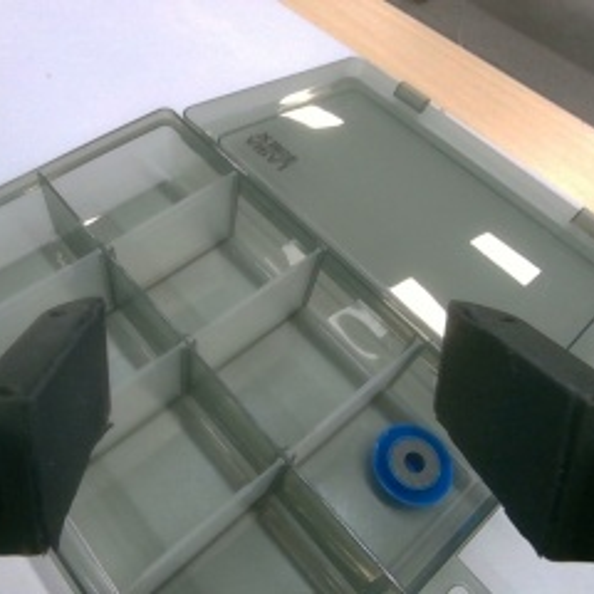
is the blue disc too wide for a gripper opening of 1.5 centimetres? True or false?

true

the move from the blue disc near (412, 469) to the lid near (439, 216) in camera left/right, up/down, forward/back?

right by 4 centimetres / up by 10 centimetres / forward by 6 centimetres

